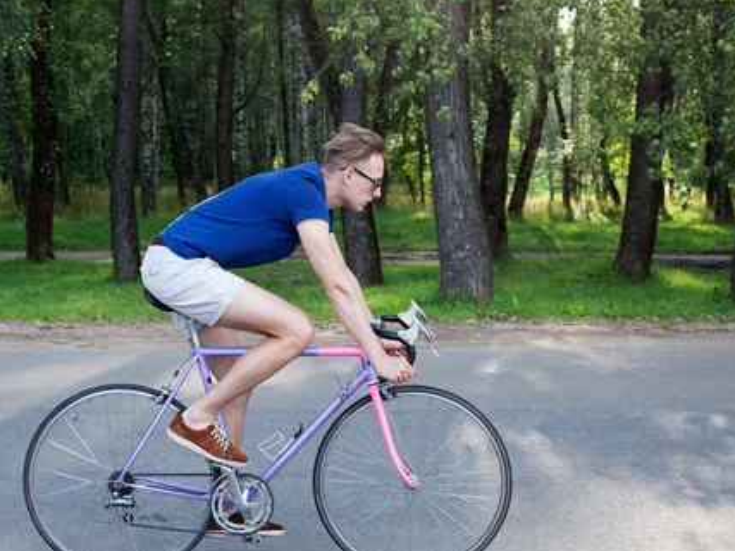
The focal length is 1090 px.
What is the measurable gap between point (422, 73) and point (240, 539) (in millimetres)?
9135

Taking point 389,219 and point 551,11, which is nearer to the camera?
point 551,11

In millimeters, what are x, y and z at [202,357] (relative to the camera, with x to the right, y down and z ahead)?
(-713, 353, 4738)

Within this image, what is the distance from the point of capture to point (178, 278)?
4.51 meters

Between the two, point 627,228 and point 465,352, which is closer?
point 465,352

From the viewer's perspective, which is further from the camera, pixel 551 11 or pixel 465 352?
pixel 551 11

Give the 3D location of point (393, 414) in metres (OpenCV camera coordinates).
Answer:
(0.11, 0.59, 4.67)

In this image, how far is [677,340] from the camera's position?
1153 cm

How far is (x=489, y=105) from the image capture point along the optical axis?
874 inches

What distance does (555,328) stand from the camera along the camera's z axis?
40.8 feet

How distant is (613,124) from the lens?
16814mm

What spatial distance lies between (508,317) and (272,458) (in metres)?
8.69

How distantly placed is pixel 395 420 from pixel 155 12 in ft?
100

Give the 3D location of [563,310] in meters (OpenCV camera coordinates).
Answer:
(2.46, 0.44, 13.61)

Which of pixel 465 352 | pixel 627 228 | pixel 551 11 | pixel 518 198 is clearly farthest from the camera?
pixel 518 198

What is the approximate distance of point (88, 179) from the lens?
5112cm

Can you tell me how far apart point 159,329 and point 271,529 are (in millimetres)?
7553

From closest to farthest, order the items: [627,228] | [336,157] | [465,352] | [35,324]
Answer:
[336,157] < [465,352] < [35,324] < [627,228]

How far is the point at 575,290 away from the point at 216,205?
13.5m

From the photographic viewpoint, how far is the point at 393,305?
1453cm

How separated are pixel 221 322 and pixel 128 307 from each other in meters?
9.93

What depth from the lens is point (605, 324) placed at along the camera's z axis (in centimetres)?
1289

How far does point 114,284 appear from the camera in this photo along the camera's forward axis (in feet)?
60.2
